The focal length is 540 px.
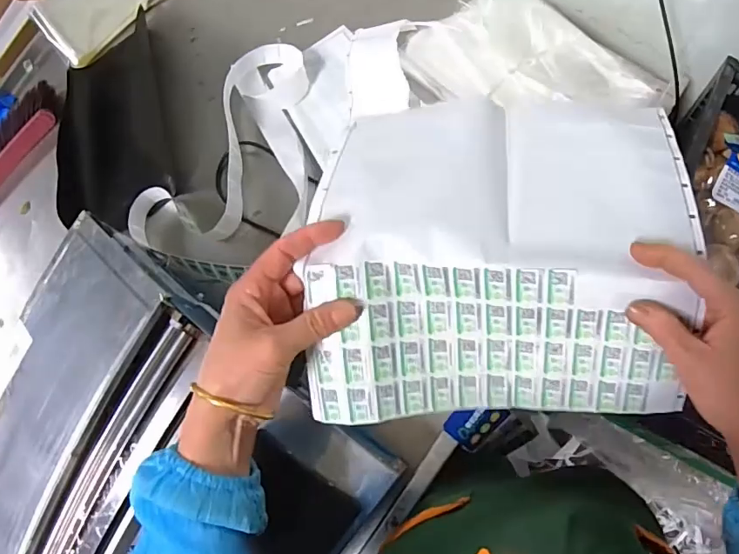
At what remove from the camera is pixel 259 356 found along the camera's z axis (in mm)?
328

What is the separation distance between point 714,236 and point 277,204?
1.700ft

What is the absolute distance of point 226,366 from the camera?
12.89 inches

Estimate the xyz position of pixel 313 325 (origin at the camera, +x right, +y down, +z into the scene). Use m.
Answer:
(-0.036, 0.031, 0.343)

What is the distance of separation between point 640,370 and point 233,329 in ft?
0.897

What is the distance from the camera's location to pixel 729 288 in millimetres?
265

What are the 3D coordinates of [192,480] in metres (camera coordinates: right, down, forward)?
(-0.123, 0.129, 0.324)

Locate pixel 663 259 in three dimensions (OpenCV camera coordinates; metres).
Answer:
(0.179, -0.015, 0.294)

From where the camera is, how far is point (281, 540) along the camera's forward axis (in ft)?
1.567

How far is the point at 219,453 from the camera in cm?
34.1

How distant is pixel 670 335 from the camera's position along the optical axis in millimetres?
286

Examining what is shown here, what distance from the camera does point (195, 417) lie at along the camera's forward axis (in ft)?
1.095

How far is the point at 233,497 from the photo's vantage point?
33.7cm

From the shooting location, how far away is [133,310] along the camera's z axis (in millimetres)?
492
